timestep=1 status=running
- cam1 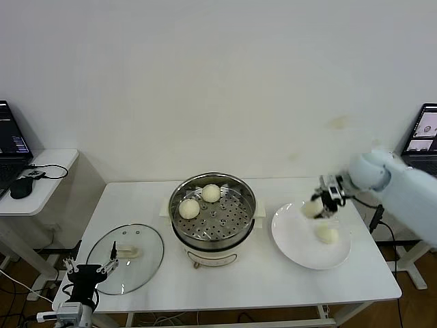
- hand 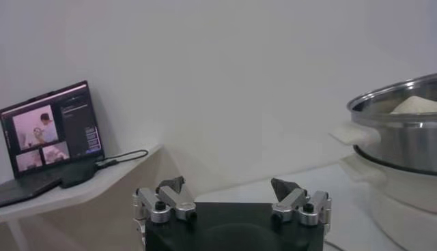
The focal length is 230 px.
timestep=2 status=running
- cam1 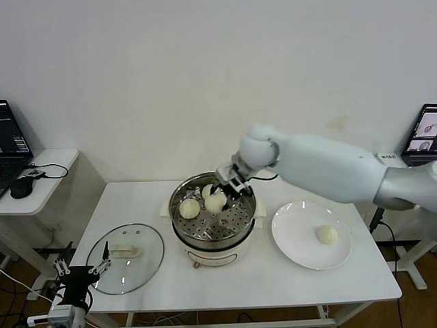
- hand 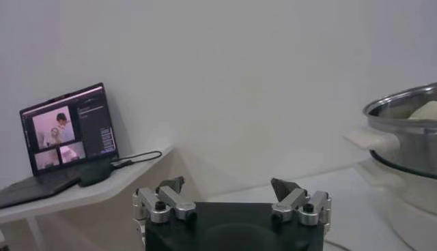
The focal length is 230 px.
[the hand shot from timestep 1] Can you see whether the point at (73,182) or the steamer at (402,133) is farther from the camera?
point at (73,182)
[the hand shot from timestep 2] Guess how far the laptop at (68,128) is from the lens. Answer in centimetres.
75.9
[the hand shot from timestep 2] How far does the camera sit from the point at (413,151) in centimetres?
28.8
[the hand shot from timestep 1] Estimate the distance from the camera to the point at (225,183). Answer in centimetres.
71.9
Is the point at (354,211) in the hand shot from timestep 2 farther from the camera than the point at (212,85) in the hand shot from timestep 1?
No.
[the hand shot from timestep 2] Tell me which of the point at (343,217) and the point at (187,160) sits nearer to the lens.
point at (343,217)
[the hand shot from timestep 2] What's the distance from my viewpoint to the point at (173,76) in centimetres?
70.0
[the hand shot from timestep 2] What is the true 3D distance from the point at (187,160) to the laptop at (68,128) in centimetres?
42.3
